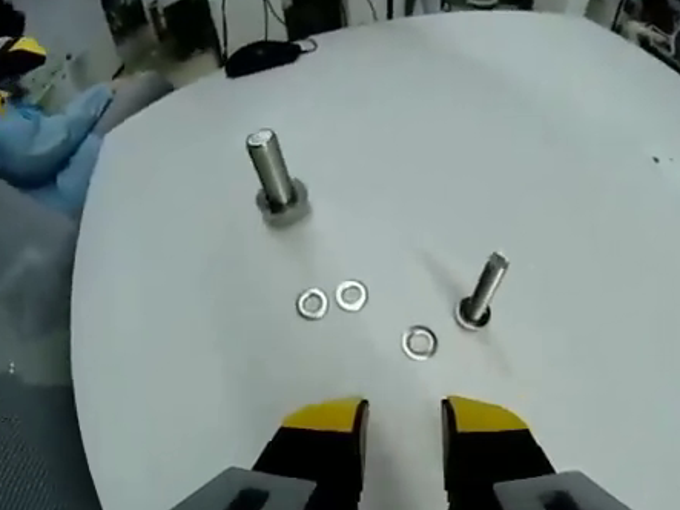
Find which of the spot at pixel (596, 77) and the thick stud at (275, 174) lies farther from the camera. Answer in a sentence.
=> The spot at pixel (596, 77) is further away.
Compute the depth of the thin stud at (482, 291) in camera coordinates. [cm] Answer in a sentence.
=> The camera is 13.5 centimeters from the thin stud at (482, 291).
Please give distance of the thin stud at (482, 291) from the thick stud at (275, 174). [cm] Tell me briefly.
=> Somewhere around 13.7 centimeters.
Could you estimate how much farther the spot at pixel (244, 284) is from the camera than the spot at pixel (490, 351), in cm? Tell me briefly.
=> Roughly 4.9 centimeters farther from the camera.
